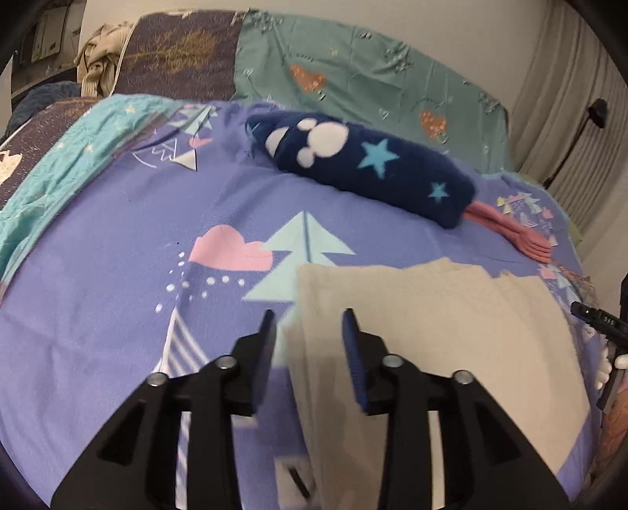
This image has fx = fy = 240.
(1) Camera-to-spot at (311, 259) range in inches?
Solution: About 8.3 inches.
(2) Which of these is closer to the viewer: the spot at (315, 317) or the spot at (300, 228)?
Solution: The spot at (315, 317).
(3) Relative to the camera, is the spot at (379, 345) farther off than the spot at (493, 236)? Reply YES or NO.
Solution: NO.
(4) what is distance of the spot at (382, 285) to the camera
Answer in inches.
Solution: About 7.4 inches.
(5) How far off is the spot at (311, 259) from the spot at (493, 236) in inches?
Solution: About 14.4 inches.
